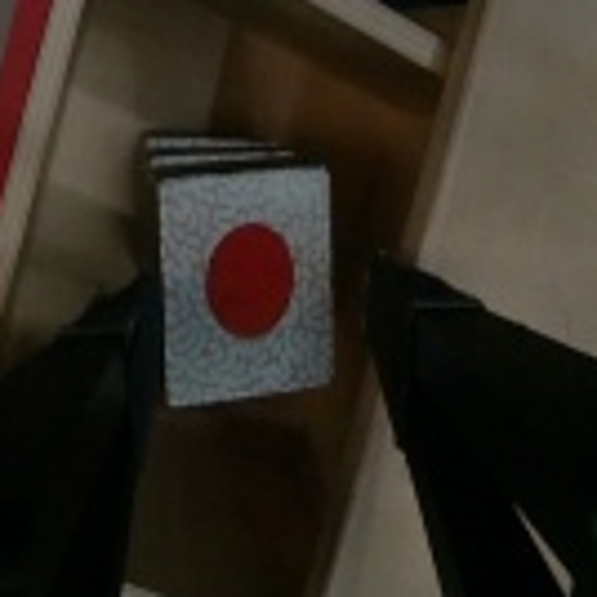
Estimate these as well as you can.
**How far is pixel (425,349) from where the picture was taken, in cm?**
Close to 11.7 cm.

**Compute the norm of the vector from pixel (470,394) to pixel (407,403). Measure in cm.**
Just about 2.8 cm.

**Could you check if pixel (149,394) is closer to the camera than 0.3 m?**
yes

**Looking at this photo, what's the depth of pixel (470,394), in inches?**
The depth is 4.0 in.

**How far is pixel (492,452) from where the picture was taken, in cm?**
It's about 9.7 cm away.

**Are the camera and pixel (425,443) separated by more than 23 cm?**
no

